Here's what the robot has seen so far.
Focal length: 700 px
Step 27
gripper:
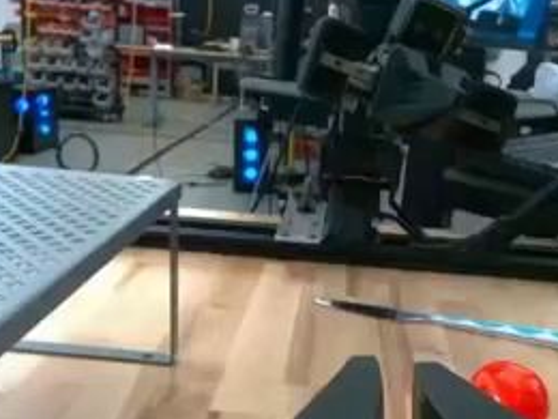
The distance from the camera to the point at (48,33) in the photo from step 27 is 3.84 m.
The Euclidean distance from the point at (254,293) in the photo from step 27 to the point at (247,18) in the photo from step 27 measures 3.45 m.
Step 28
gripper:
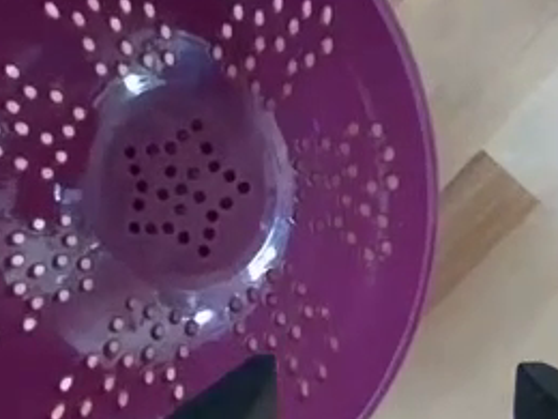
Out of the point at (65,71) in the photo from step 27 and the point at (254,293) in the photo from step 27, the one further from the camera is the point at (65,71) in the photo from step 27.
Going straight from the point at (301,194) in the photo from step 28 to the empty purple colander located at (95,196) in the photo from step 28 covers 0.06 m.
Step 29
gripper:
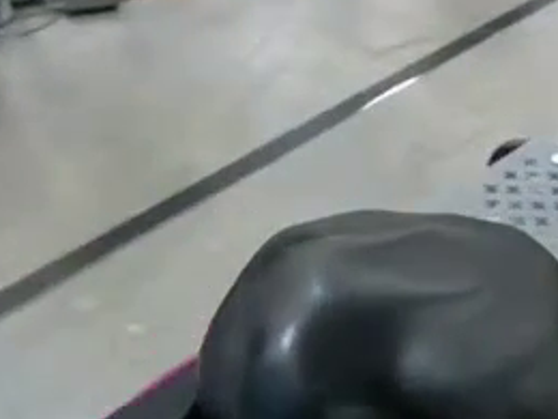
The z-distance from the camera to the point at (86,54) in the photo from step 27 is 3.88 m.
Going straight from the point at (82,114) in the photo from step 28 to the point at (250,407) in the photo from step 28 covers 0.13 m.
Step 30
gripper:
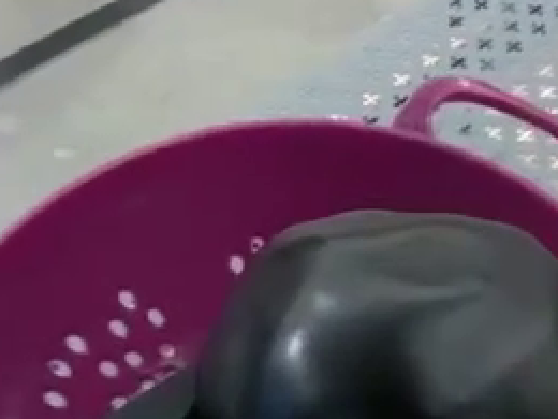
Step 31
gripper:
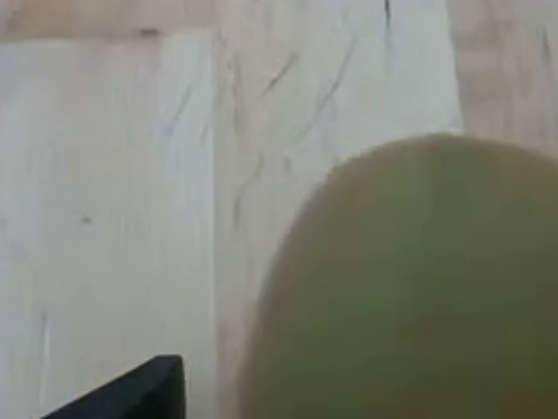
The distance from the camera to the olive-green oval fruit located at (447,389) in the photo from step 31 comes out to 0.08 m.
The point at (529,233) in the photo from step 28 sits 0.19 m from the camera.
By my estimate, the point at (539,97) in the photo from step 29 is 2.11 m from the camera.
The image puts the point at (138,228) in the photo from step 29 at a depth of 1.87 m.
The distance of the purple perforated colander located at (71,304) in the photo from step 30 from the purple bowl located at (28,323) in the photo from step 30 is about 0.01 m.
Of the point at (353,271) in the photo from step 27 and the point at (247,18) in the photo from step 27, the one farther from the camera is the point at (247,18) in the photo from step 27.
